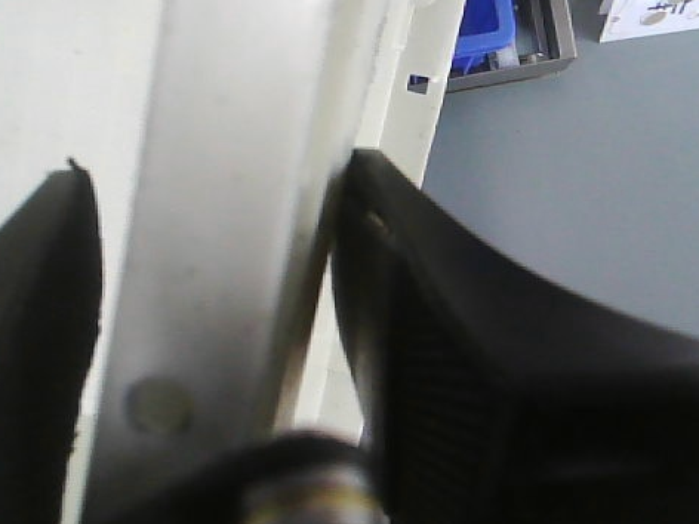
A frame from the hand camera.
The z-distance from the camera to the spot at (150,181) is 0.08 m.
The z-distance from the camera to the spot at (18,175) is 0.31 m.
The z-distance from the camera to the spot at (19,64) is 0.30 m.
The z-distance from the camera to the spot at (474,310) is 0.07 m.
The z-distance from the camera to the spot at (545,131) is 1.03 m.
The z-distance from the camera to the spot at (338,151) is 0.11 m.
